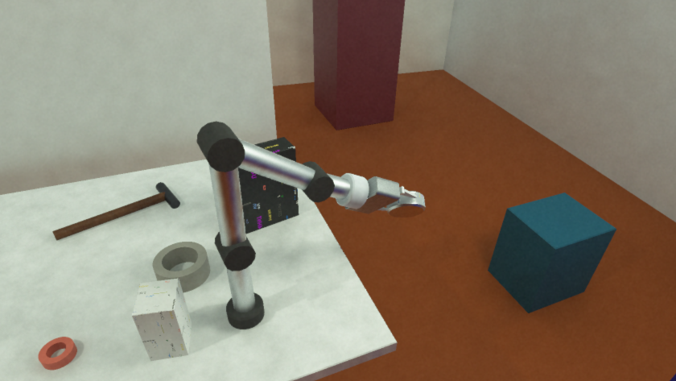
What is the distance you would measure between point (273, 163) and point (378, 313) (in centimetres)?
40.0

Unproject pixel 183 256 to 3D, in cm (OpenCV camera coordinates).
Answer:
(-35.9, 15.3, 98.4)

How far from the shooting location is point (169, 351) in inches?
30.70

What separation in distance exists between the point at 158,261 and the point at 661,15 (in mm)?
2625

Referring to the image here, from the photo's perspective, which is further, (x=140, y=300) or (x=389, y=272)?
(x=389, y=272)

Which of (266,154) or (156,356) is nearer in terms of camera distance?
(266,154)

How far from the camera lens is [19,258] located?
0.999 metres

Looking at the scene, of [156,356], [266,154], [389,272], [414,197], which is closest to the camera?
[266,154]

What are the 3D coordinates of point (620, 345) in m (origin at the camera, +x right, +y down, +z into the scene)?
(1.100, 0.605, 1.615)

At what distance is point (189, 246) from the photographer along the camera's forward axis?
0.971 m

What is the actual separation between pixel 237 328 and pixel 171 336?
127mm

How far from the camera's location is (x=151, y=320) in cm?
72.6

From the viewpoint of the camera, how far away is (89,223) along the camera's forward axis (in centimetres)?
107.7

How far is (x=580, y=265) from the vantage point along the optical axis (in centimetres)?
167.6

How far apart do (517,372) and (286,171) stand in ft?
4.244

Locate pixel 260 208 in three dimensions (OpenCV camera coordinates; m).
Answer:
(-0.194, 0.044, 1.062)

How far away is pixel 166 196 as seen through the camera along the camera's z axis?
1.169 meters

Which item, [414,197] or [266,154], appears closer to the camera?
[266,154]

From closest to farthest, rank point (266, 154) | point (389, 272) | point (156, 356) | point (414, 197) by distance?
point (266, 154) < point (156, 356) < point (414, 197) < point (389, 272)

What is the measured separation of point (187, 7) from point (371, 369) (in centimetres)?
133.1

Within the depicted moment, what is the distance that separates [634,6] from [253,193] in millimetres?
2437

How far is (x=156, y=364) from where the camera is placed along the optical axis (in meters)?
0.780

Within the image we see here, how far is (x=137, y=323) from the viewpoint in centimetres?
72.3
